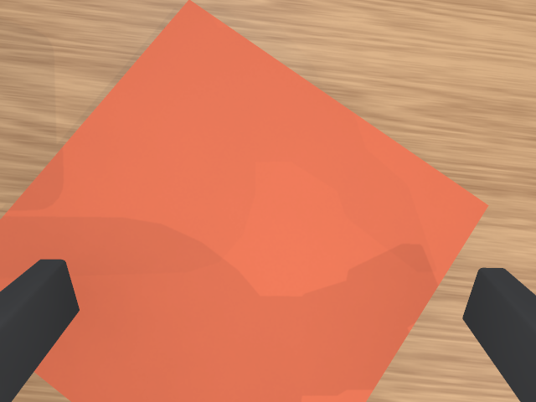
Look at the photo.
The distance between the camera and the tile at x=233, y=233 comes out to 0.09 m.
Between pixel x=188, y=161 and pixel x=471, y=238, my fingertips are closest to pixel x=188, y=161.
To face pixel x=193, y=208 head-on, the arm should shift in its camera frame up.
The estimated depth of pixel x=193, y=208 from the camera is 0.09 m.
